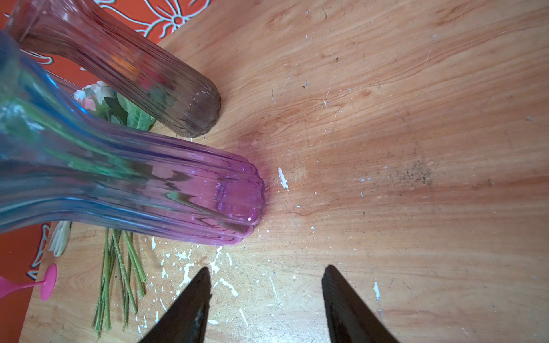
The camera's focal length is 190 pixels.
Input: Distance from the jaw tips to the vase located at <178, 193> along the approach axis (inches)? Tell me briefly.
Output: The approach-axis offset between the TCP and the vase located at <178, 193> is 2.5 in.
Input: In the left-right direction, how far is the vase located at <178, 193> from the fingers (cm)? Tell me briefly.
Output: Measured left/right from the fingertips, the vase located at <178, 193> sits 6.7 cm left.
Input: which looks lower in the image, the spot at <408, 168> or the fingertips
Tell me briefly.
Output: In the image, the fingertips appear lower than the spot at <408, 168>.
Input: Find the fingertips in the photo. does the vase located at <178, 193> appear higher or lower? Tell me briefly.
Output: In the photo, the vase located at <178, 193> appears higher than the fingertips.
